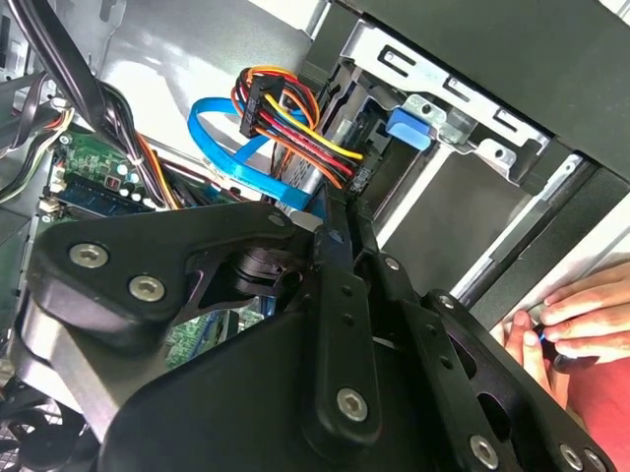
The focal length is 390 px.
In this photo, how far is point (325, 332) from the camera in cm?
7.8

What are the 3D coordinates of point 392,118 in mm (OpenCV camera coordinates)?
(29, -42, 143)

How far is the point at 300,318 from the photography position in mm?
90

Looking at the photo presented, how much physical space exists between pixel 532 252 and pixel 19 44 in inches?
11.52

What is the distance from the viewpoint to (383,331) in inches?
4.25

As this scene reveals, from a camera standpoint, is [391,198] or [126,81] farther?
[126,81]

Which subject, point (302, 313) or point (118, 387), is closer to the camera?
point (118, 387)

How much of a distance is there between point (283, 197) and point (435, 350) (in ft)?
0.307

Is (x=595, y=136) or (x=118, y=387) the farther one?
(x=595, y=136)

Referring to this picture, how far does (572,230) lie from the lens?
0.505ft

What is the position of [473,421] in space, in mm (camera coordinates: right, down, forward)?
(30, 35, 72)

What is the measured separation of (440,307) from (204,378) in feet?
0.258

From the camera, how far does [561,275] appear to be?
396mm

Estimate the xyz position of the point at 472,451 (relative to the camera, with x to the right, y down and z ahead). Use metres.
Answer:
(0.027, 0.037, 0.065)

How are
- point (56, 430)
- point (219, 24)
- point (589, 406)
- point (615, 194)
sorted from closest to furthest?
point (615, 194), point (219, 24), point (56, 430), point (589, 406)

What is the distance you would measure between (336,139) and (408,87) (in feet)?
0.124

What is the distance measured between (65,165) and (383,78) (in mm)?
265

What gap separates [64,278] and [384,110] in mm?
121

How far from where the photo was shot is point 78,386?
0.069 meters

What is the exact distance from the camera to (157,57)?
0.889ft

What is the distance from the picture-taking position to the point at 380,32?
119mm

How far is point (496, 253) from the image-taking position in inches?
6.53

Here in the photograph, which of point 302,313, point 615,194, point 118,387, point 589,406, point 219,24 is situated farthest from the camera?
point 589,406
